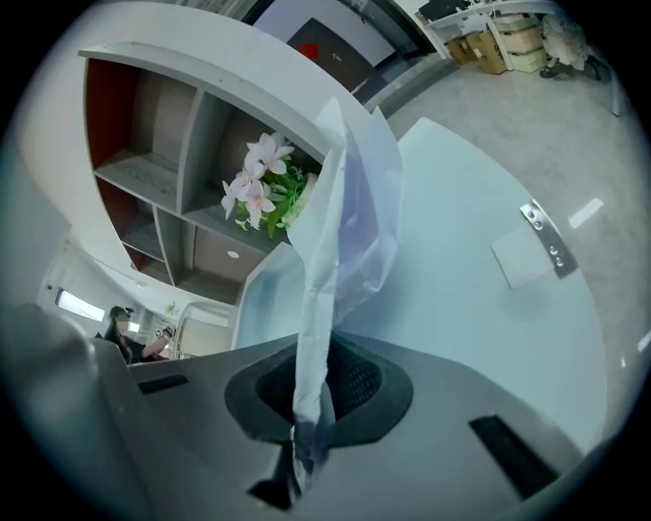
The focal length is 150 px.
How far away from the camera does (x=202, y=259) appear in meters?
0.613

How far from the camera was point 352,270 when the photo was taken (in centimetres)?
10.4

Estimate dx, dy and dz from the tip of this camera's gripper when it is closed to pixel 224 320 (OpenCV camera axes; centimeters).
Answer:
(-134.6, 78.9, 164.5)

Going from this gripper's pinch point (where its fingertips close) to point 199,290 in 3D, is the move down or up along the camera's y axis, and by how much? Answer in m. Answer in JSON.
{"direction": "down", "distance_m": 0.124}

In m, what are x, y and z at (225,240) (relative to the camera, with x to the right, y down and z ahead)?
(-0.374, -0.061, 0.513)

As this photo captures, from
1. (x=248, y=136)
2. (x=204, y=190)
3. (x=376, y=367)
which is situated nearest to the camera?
(x=376, y=367)

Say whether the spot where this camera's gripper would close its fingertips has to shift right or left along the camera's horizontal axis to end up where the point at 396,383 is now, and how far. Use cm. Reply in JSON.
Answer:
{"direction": "right", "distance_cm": 3.6}

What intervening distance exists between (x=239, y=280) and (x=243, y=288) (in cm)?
9.8

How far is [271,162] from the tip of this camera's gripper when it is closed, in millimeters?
213

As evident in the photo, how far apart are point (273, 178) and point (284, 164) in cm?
2.8

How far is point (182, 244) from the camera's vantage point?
49.7 centimetres

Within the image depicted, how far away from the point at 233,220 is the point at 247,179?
164 millimetres

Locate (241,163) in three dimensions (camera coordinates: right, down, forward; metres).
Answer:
(-0.176, -0.197, 0.270)

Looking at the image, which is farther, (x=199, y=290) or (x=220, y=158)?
(x=199, y=290)

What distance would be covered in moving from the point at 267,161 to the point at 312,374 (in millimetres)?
241

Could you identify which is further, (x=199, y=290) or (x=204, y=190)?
(x=199, y=290)

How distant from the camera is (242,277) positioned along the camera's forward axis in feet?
2.478

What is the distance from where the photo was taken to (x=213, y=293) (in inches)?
27.97

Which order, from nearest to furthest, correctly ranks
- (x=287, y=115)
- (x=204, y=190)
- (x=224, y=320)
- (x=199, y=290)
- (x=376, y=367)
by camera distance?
1. (x=376, y=367)
2. (x=287, y=115)
3. (x=204, y=190)
4. (x=199, y=290)
5. (x=224, y=320)

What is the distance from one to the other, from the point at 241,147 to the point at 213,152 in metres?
0.062

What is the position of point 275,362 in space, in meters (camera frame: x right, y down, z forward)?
(-0.024, 0.051, 0.063)

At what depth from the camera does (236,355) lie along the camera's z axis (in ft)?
0.211

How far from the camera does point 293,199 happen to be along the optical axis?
0.222 metres

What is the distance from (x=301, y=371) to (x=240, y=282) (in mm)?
883

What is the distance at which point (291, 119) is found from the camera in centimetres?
16.7

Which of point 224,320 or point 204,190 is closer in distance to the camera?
point 204,190

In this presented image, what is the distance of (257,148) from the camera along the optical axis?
177 millimetres
